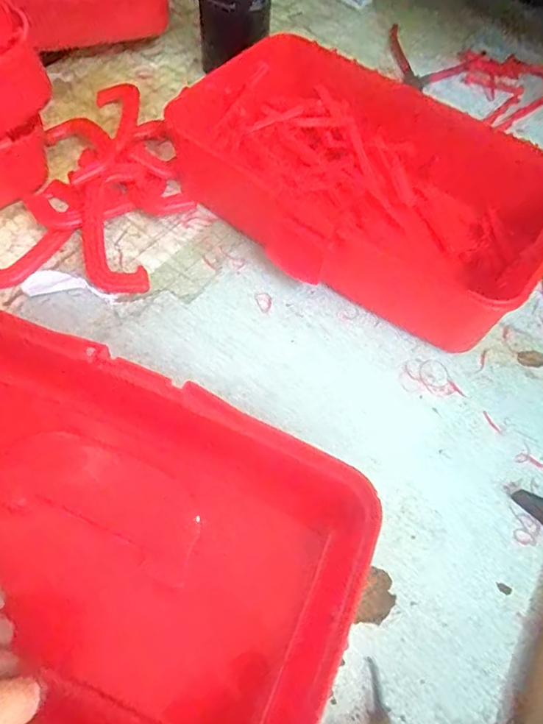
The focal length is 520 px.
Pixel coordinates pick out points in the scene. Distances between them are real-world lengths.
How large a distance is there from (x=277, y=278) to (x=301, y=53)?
0.242 meters

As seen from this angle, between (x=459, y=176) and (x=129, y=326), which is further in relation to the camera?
(x=459, y=176)

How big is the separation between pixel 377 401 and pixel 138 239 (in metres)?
0.270

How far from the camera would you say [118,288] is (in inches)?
18.33

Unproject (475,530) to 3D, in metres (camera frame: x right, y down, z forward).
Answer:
(0.149, 0.123, 0.381)

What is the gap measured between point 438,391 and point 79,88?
0.531 metres

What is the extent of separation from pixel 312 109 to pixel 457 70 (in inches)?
9.95

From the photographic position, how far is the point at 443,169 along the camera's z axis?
534 millimetres

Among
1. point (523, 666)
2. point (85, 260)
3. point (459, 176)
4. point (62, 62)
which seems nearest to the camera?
point (523, 666)

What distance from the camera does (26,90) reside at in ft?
1.413

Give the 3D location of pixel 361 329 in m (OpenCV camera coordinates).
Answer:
(0.080, -0.029, 0.464)

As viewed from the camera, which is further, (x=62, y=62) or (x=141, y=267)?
(x=62, y=62)

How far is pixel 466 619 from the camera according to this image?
13.81 inches

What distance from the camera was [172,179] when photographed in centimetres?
51.6

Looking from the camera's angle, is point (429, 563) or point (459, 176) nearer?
point (429, 563)

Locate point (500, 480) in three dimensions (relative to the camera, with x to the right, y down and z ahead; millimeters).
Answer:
(176, 91, 399)

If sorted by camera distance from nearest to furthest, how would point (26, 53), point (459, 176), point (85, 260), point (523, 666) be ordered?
point (523, 666)
point (26, 53)
point (85, 260)
point (459, 176)

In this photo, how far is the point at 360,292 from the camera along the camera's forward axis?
18.07 inches

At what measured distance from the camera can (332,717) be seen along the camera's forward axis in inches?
12.53

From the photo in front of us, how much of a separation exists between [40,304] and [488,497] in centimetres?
40.2

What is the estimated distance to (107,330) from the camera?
44.8 centimetres

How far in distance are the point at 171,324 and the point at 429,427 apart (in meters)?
0.234

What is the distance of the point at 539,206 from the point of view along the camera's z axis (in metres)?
0.506
